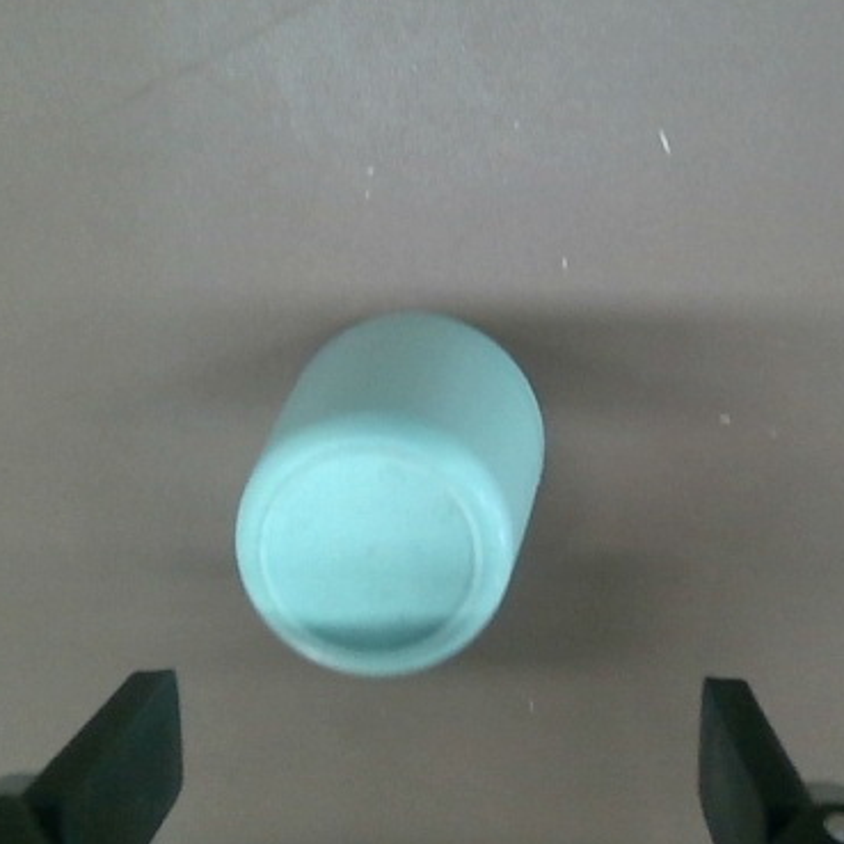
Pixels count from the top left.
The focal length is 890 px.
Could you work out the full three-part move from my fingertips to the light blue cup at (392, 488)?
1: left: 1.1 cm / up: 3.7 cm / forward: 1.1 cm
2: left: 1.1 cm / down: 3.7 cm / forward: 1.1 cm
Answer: 1
